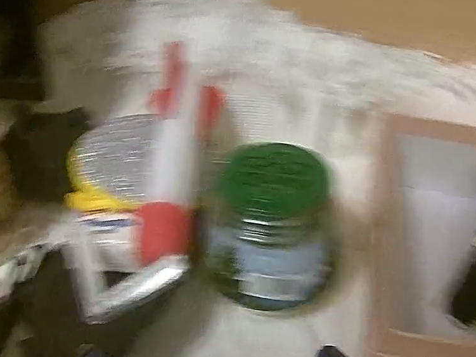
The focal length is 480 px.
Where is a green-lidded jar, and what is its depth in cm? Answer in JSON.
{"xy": [269, 226], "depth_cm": 23.0}
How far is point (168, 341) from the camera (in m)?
0.26
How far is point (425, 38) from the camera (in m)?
0.35
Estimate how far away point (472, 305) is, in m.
0.24
